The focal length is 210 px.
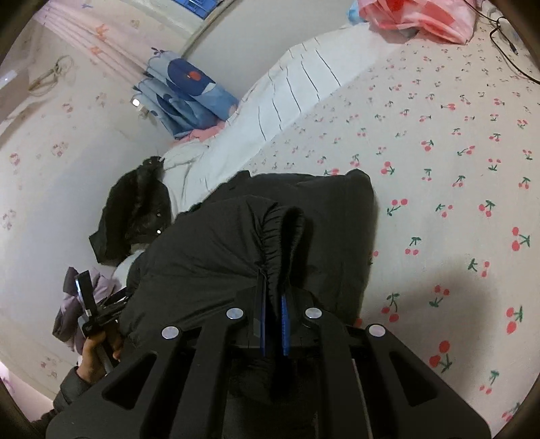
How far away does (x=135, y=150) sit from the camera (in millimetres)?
1112

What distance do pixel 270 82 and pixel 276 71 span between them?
0.182 ft

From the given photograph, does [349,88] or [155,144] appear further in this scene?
[155,144]

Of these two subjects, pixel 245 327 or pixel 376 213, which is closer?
pixel 245 327

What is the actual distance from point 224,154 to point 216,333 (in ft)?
2.00

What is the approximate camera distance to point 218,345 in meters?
0.06

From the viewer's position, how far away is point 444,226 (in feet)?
0.36

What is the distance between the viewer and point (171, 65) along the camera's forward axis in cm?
60.8

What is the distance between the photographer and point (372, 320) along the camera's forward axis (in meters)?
0.12

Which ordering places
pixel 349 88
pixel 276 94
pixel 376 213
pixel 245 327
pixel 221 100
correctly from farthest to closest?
1. pixel 221 100
2. pixel 276 94
3. pixel 349 88
4. pixel 376 213
5. pixel 245 327

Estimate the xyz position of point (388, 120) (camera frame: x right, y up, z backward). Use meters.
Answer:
(0.148, 0.123, -0.202)

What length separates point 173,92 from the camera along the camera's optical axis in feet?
2.35

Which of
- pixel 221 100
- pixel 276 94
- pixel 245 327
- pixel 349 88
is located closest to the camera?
pixel 245 327

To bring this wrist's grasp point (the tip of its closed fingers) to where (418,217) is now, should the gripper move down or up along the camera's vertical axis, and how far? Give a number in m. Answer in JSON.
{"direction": "up", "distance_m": 0.039}

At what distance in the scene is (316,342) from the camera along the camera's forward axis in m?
0.07

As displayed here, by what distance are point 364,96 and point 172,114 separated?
0.87 m

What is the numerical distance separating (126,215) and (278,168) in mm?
691

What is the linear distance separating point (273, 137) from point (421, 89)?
32.0cm

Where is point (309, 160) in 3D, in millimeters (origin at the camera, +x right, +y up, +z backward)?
(60, 87, -287)

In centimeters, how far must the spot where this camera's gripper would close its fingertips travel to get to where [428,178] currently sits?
15.4

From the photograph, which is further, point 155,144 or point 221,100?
point 155,144

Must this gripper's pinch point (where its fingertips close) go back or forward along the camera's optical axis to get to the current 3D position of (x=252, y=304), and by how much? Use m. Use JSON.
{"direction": "back", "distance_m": 0.041}

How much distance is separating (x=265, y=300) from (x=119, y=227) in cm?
84.8

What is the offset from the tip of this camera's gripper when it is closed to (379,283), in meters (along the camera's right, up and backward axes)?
(0.080, -0.009, -0.002)

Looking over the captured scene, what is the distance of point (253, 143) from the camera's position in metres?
0.51

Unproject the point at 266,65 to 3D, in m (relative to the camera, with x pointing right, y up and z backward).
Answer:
(-0.004, 0.637, -0.678)

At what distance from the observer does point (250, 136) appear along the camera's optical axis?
53.4 cm
